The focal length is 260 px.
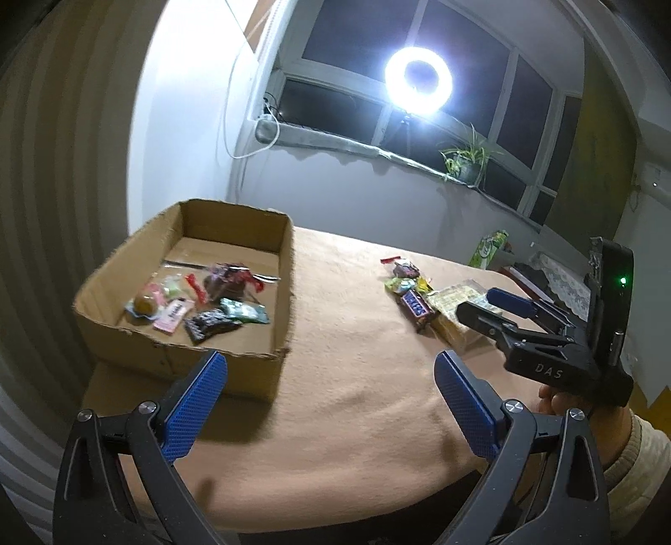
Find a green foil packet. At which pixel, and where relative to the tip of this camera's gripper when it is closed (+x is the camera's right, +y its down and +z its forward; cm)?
(245, 312), offset (-8.2, -0.2, 11.2)

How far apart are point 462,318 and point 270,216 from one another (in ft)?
0.920

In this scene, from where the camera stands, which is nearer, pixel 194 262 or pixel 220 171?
pixel 194 262

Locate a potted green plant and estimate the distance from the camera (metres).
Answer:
[466,164], 0.868 metres

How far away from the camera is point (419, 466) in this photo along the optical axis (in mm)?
156

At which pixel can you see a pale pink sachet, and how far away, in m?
(174, 315), 0.210 m

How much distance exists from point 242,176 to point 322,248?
0.525m

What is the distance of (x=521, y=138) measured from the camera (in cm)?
149.9

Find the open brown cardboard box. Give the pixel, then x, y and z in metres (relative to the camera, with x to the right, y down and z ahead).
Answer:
(126, 268), at (-0.198, -0.010, 0.194)

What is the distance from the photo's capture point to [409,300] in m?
0.340

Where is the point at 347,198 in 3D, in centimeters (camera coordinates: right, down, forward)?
(6.1, -29.0, 88.9)

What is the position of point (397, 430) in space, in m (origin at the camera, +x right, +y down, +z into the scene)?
(0.056, 0.126, 0.184)

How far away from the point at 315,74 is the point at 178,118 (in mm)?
1374

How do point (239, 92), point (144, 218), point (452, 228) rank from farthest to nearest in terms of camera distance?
point (452, 228) → point (239, 92) → point (144, 218)

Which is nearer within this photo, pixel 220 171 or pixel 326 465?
pixel 326 465

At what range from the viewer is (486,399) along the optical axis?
0.233ft

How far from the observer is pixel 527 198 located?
1.813m

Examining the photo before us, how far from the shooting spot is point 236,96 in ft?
1.615

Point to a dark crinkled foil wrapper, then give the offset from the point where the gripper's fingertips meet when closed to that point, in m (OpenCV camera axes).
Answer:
(212,325), offset (-0.104, 0.006, 0.079)

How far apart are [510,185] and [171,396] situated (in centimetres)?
250.2

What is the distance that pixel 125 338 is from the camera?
0.395ft

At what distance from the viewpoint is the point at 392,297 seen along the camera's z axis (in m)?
0.369

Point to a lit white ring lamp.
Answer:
[418, 81]
